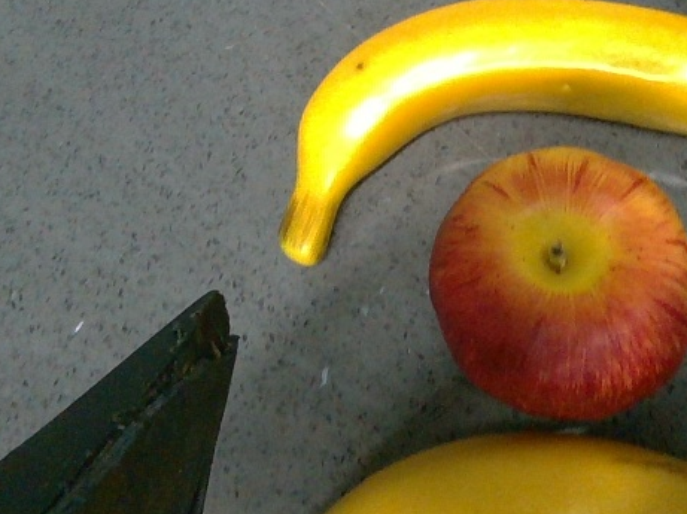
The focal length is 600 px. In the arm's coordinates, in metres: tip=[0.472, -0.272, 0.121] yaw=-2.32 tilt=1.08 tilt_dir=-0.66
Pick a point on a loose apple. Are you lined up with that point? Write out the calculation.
Loose apple: at (564, 283)
Where the gripper would land, going straight down: (473, 359)
Gap right in the picture ~ 0.022 m
Gap up in the picture ~ 0.015 m
Picture right, in the arm's axes = (cos(yaw), sin(yaw)) = (cos(-2.32), sin(-2.32)) = (-0.681, -0.732)
Picture up, in the arm's axes = (-sin(yaw), cos(yaw)) = (0.732, -0.681)
Move = gap right * picture right + gap up * picture up = 0.022 * (-0.681, -0.732) + 0.015 * (0.732, -0.681) = (-0.004, -0.026) m
Goal = tip + move = (0.472, -0.272) + (-0.004, -0.026) = (0.468, -0.298) m
Distance to move = sqrt((-0.004)**2 + (-0.026)**2) = 0.026 m
Lined up (within 0.02 m)? 0.026 >= 0.02, so no
